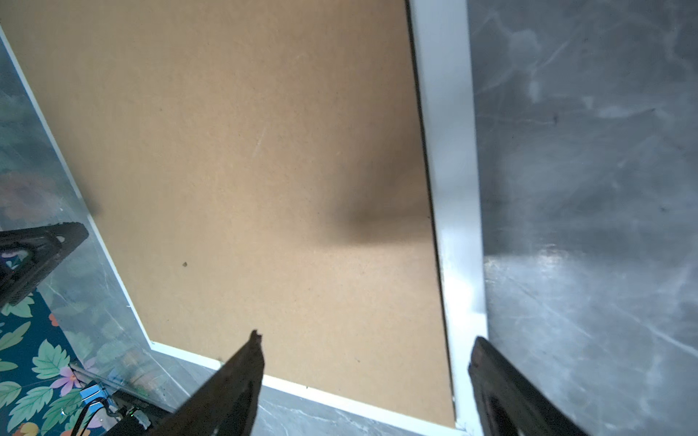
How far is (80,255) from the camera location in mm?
337

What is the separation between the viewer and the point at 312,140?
0.379ft

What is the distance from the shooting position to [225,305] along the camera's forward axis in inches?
7.35

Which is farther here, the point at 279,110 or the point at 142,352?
the point at 142,352

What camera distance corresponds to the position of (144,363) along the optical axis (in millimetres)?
366

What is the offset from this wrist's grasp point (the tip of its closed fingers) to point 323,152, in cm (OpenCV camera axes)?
(-1.8, -7.7, 2.2)

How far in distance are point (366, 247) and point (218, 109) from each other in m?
0.104

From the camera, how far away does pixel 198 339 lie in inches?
8.74

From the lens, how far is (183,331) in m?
0.229

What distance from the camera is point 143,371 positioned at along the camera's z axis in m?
0.377

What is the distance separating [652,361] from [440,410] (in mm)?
106

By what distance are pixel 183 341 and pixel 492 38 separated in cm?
32.3

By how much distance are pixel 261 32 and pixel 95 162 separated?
192 millimetres

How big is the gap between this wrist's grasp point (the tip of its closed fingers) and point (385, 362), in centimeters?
7.2

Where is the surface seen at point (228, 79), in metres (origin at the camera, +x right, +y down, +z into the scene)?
(-0.067, -0.061, 0.120)

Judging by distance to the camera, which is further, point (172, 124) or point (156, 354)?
point (156, 354)

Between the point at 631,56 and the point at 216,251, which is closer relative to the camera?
the point at 631,56

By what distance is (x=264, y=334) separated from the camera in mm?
181

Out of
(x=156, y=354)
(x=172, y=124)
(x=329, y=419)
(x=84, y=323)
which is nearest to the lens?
(x=172, y=124)

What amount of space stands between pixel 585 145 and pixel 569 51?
1.33 inches

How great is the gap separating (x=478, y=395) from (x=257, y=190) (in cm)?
13.3

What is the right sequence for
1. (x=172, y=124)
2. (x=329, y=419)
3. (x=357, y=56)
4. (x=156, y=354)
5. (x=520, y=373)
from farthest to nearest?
(x=156, y=354) → (x=329, y=419) → (x=172, y=124) → (x=357, y=56) → (x=520, y=373)

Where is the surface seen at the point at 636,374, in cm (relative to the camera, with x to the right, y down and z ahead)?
(12.7, 7.2, 11.4)

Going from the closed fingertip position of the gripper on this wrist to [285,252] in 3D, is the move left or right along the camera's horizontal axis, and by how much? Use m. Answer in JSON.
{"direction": "left", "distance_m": 0.046}

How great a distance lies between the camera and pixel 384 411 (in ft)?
0.550

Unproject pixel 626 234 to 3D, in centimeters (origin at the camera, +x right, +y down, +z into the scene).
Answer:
(10.8, 0.9, 10.0)

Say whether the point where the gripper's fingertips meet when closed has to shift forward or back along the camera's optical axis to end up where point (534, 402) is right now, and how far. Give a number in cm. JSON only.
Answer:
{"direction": "back", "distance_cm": 3.1}
